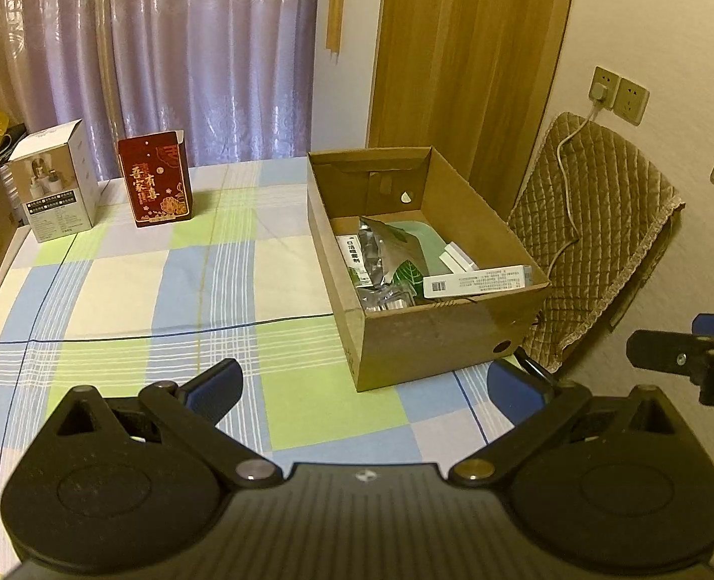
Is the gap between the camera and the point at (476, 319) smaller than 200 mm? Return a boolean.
False

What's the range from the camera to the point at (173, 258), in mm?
Approximately 542 mm.

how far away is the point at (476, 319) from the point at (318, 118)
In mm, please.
Approximately 1284 mm.

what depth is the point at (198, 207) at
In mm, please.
Approximately 644 mm.

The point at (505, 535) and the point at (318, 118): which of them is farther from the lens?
The point at (318, 118).

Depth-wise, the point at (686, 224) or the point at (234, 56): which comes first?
The point at (686, 224).

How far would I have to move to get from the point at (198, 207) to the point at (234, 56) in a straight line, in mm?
Approximately 1045 mm.

